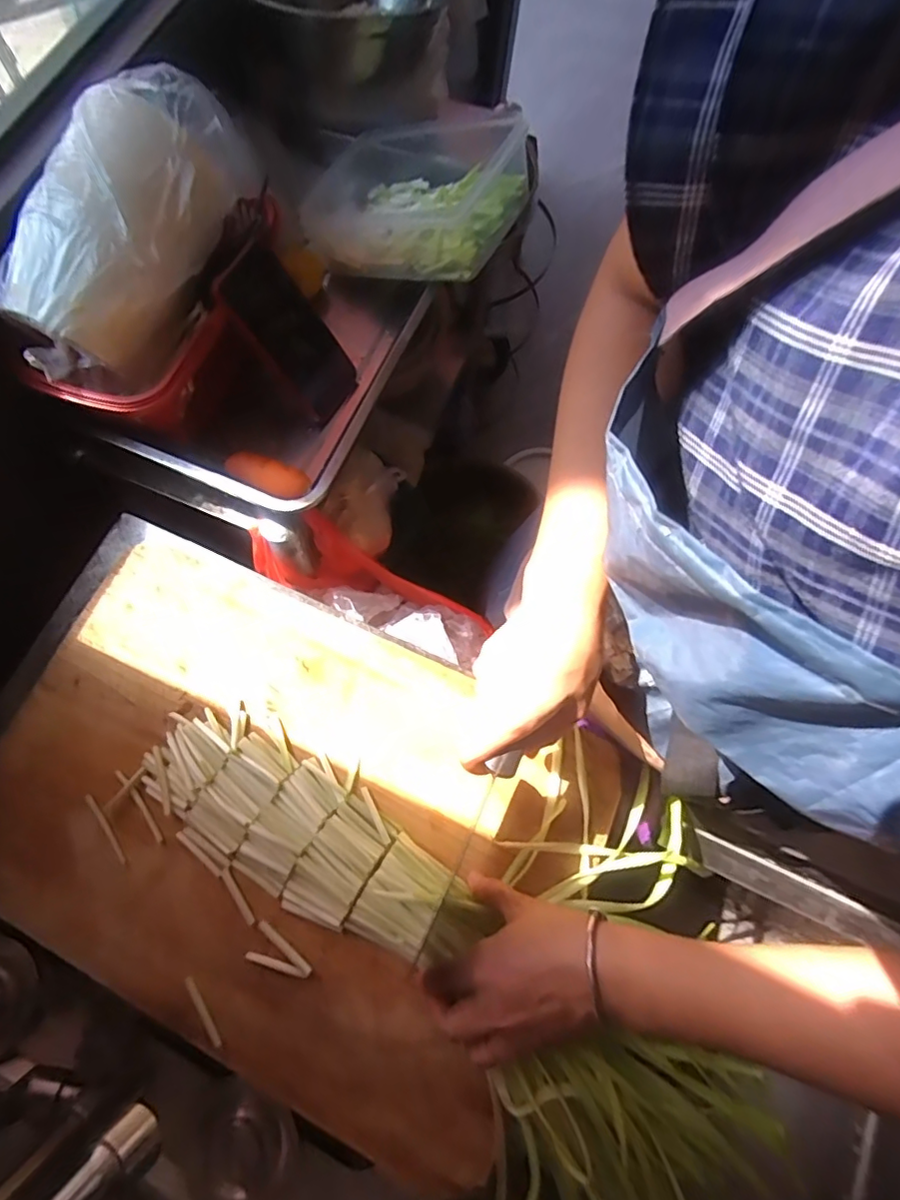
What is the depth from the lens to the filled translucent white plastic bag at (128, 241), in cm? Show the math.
Edges: (204, 85), (44, 374)
Physical size parallel to the image plane ~ 28.6 cm
Size in the image = sqrt((204 - 44)**2 + (374 - 85)**2) = 330 px
Focal length ~ 560 px
Depth = focal length * physical size / size in the image = 560 * 28.6 / 330 = 48.5 cm
